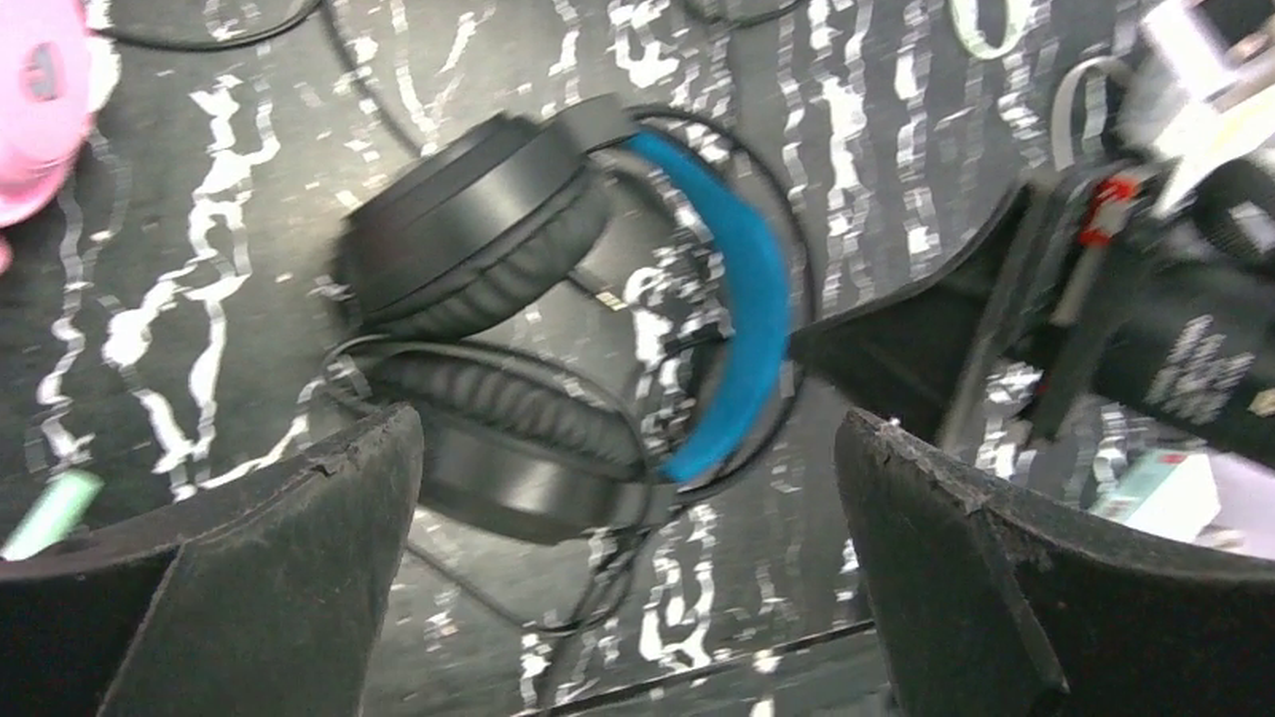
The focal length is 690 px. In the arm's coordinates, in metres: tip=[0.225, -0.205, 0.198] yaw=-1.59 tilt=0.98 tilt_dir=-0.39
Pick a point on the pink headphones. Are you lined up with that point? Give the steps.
Pink headphones: pixel (32, 59)
Spot straight below the gripper: (501, 397)
Offset right in the image ≈ -0.128 m
Offset up in the image ≈ 0.097 m
Image right, in the arm's axes = (cos(yaw), sin(yaw)) = (cos(-1.59), sin(-1.59)) = (-0.019, -1.000)
Image up, in the arm's axes = (-sin(yaw), cos(yaw)) = (1.000, -0.019)
Move = offset right * image right + offset up * image up = -0.128 * (-0.019, -1.000) + 0.097 * (1.000, -0.019) = (0.099, 0.126) m
Goal = tip + move = (0.225, -0.205) + (0.099, 0.126) = (0.324, -0.079) m
Length of the move = sqrt(0.099^2 + 0.126^2) = 0.160 m
Lined up (within 0.02 m)? 0.160 >= 0.02, so no
